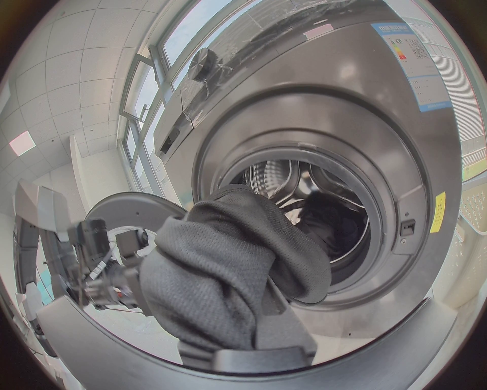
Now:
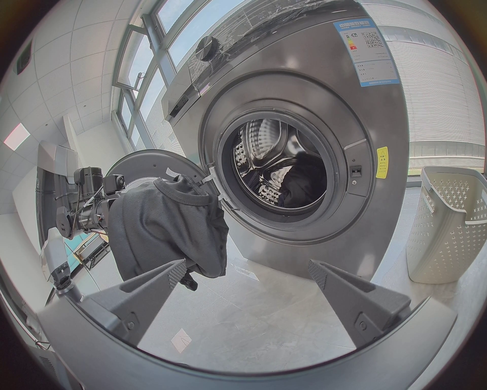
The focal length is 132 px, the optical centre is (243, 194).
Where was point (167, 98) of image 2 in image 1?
[159, 131]
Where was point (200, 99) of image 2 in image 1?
[194, 131]
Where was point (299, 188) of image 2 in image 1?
[320, 240]
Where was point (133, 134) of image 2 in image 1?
[136, 165]
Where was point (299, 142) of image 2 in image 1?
[313, 179]
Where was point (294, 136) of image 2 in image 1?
[306, 172]
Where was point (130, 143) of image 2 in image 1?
[133, 174]
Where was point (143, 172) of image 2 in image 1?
[125, 219]
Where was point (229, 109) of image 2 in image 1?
[232, 145]
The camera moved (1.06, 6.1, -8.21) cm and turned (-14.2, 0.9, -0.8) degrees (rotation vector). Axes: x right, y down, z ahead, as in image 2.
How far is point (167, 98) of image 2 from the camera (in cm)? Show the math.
In image 1: (159, 131)
Lens distortion: too large to triangulate
Depth ≈ 32.8 cm
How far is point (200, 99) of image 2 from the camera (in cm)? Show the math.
In image 1: (194, 131)
Lens distortion: too large to triangulate
Depth ≈ 27.2 cm
